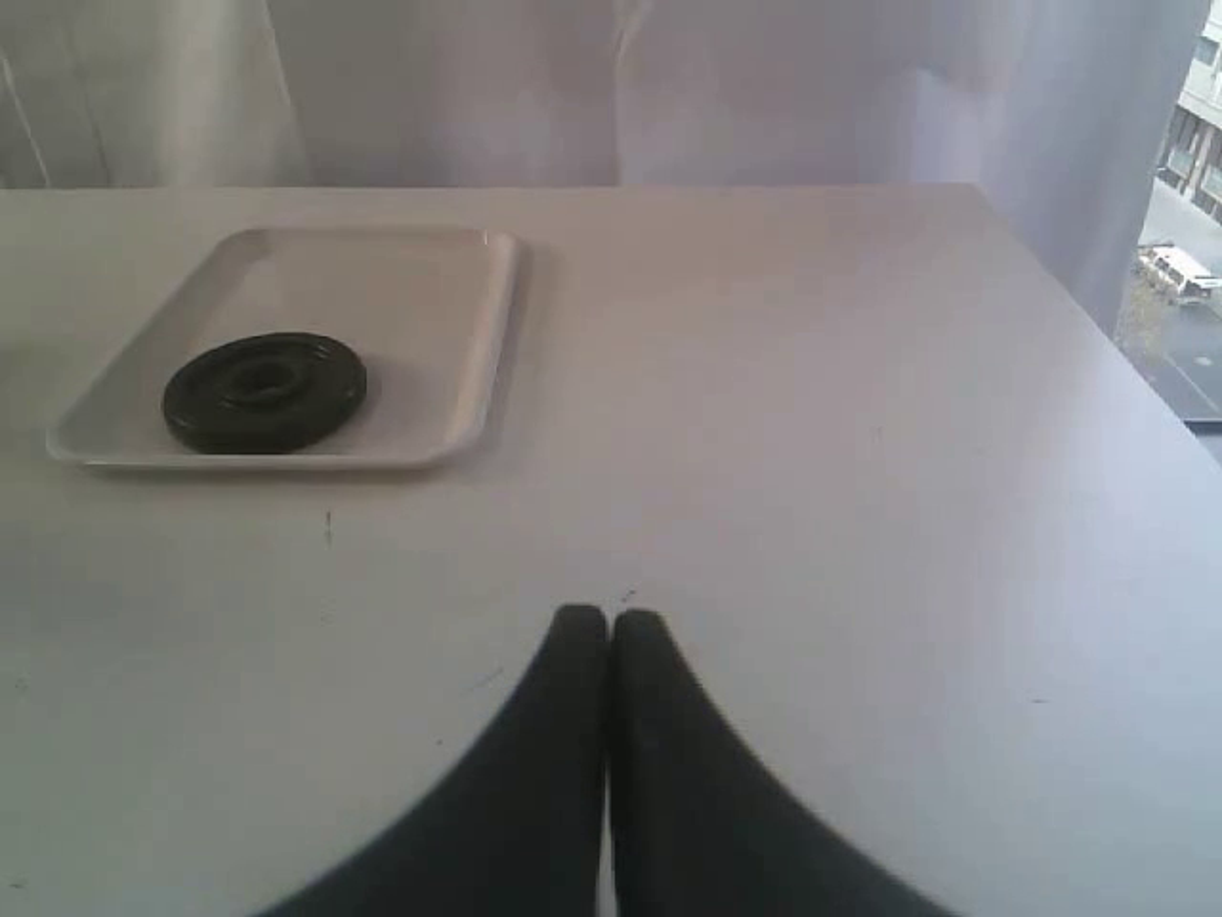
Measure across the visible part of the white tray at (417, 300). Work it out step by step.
Physical size ≈ 19.8 cm
Edge pixels: (125, 348), (499, 348)
Size in the image = 499 - 125 = 374 px
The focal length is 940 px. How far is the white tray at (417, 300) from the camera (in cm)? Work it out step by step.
Distance = focal length · physical size / size in the image = 940 · 19.8 / 374 = 49.8 cm
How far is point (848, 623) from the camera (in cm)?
33.6
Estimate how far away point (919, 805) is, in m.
0.278
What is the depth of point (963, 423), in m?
0.435
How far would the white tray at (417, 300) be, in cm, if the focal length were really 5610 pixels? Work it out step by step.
Distance = focal length · physical size / size in the image = 5610 · 19.8 / 374 = 297.0 cm
